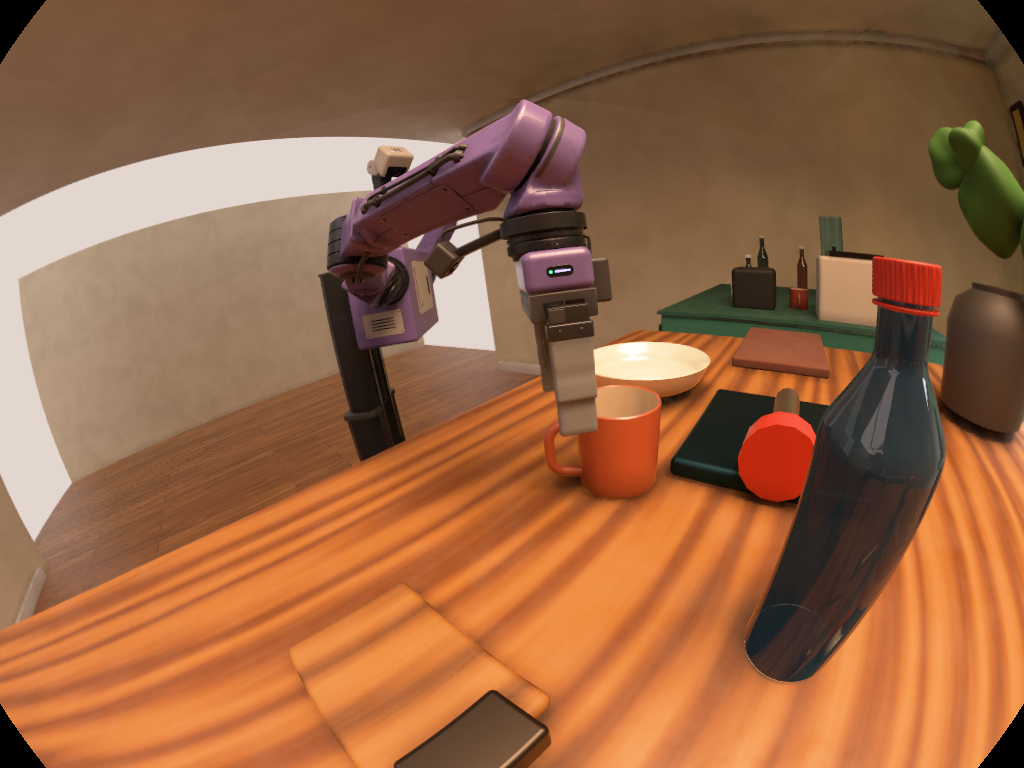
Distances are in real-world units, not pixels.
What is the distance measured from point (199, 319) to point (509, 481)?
5442 millimetres

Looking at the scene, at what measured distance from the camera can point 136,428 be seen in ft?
9.927

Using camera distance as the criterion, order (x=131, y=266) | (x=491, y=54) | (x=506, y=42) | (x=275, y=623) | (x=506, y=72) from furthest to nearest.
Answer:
(x=131, y=266) → (x=506, y=72) → (x=491, y=54) → (x=506, y=42) → (x=275, y=623)

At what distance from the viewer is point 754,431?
0.284 m

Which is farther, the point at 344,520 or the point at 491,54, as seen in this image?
the point at 491,54

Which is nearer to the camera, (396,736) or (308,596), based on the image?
(396,736)

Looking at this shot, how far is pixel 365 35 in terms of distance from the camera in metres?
1.388

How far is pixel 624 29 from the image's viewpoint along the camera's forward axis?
5.200ft

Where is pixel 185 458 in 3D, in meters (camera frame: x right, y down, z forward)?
(-3.536, 0.807, 2.761)

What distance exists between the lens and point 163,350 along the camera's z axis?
3.280m

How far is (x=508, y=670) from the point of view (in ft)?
0.578

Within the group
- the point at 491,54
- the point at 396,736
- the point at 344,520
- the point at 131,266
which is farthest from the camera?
the point at 131,266

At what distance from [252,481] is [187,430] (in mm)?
2849

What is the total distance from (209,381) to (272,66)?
13.734ft

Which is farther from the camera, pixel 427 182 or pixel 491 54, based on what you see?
pixel 491 54

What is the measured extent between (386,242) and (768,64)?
10.086ft

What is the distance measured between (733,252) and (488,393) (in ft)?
8.278

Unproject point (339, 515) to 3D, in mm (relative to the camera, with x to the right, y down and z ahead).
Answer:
(-203, 155, 376)

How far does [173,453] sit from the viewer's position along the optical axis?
2.910 meters

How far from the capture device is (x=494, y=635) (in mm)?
219

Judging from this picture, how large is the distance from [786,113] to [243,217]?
6217mm

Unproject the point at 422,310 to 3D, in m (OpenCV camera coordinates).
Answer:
(-0.244, -0.201, 0.960)

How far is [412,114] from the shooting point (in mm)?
2787
